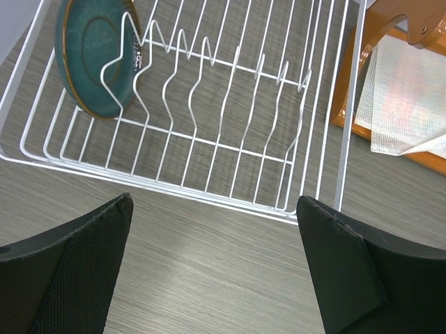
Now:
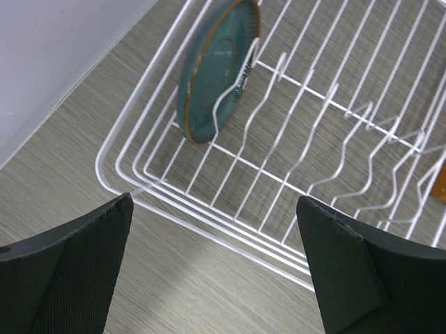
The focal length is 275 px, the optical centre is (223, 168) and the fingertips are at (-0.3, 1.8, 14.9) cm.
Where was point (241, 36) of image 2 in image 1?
[119, 17]
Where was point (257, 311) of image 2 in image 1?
[202, 261]
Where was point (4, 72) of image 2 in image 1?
out of view
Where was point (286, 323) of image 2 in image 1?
[231, 265]
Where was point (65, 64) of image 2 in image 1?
out of view
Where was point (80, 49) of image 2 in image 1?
out of view
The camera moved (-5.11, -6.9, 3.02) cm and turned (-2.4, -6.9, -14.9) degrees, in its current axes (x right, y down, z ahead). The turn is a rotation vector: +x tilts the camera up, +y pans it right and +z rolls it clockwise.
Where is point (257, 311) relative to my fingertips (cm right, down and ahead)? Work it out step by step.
In image 1: (202, 261)
Lens distortion: small
With the camera's turn undone = (202, 261) rotated by (2.4, 6.9, 14.9) degrees = (214, 244)
Disparity in y = 244 - 311 = -67 px
Pixels from centre = 244 - 168 = 76 px
Depth = (focal length × move down - pixels from centre × move ahead) / disparity = (275 × (-6.9) - 76 × 3.02) / (-67) = (-1897.5 - 229.52) / (-67) = -2127.02 / (-67) = 31.7 cm
Right of the camera ≈ 4.0 cm
Down from the camera ≈ 16.6 cm
From the fingertips = (right, down, depth) - fingertips = (4.0, 16.6, 31.7) - (-0.3, 1.8, 14.9) = (4.3, 14.8, 16.8) cm
Would closing now pinch that exact spot? no
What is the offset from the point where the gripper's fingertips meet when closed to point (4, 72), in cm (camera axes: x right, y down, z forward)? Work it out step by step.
In image 1: out of view, so can't triangulate
Depth ≈ 24.7 cm
Right of the camera ≈ -20.0 cm
Down from the camera ≈ -8.8 cm
From the fingertips = (right, down, depth) - fingertips = (-20.0, -8.8, 24.7) - (-0.3, 1.8, 14.9) = (-19.7, -10.6, 9.8) cm
Would closing now pinch that exact spot? no
